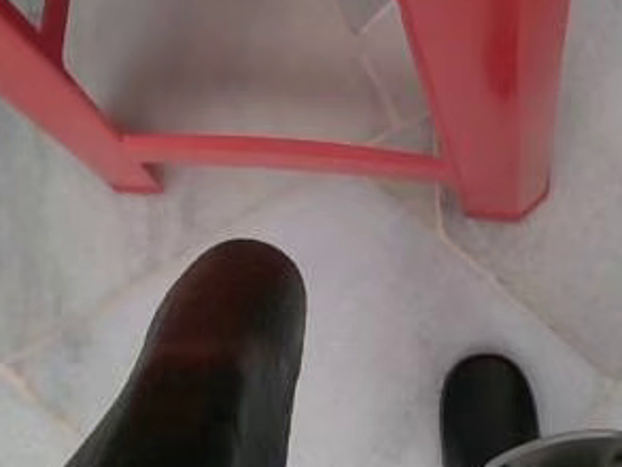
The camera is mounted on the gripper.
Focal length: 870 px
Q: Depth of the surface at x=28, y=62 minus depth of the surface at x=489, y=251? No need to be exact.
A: -20 cm
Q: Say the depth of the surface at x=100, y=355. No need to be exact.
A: 67 cm
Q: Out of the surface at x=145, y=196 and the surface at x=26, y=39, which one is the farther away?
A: The surface at x=145, y=196
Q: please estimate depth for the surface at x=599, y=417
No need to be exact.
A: 61 cm
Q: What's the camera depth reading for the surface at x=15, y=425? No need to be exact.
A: 68 cm
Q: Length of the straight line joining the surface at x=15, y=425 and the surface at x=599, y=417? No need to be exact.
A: 44 cm
